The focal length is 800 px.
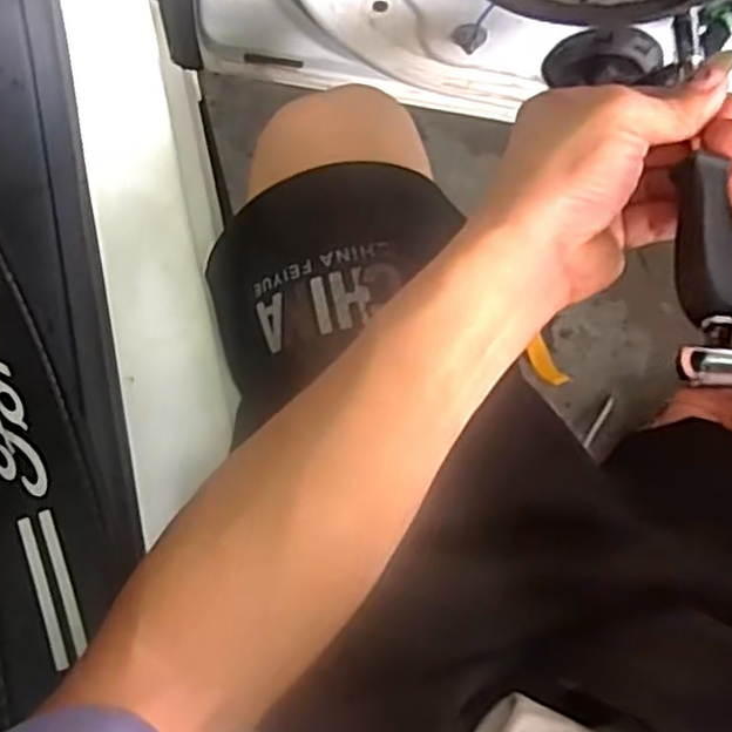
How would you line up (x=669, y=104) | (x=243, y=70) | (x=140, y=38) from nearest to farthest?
(x=669, y=104)
(x=140, y=38)
(x=243, y=70)

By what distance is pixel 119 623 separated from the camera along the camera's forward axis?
309 millimetres

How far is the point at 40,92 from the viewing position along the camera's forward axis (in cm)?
43.9

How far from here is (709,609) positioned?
0.48 metres

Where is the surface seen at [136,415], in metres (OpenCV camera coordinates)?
(-0.136, 0.030, 0.454)

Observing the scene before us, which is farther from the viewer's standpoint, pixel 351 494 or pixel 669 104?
pixel 669 104

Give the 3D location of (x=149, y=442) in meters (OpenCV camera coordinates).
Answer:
(-0.127, 0.045, 0.451)

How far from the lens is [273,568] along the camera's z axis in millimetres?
321

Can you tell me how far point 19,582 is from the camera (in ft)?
1.17

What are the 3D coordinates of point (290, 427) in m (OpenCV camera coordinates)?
(-0.036, 0.026, 0.349)

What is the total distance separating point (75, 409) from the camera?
1.276 ft

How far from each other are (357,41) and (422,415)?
27.4cm

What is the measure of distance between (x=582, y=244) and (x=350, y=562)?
0.542ft

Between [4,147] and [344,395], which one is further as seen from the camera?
[4,147]

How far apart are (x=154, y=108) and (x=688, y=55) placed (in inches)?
12.01

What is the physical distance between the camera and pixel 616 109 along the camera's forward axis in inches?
13.99

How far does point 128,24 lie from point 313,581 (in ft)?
1.22

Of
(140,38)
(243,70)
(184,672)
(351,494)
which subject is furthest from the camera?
(243,70)

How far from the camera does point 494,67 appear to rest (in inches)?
20.46

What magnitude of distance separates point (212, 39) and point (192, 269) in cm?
22.1

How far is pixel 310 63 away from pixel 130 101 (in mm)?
186

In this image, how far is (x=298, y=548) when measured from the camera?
0.33 m
